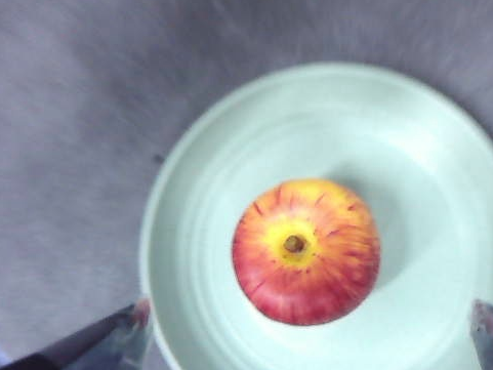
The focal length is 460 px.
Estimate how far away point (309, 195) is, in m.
0.20
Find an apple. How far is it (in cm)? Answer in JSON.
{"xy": [304, 250], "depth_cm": 19.4}
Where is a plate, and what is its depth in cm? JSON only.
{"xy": [248, 362], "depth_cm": 26.0}
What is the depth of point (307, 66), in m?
0.27
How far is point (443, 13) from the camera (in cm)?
26.1
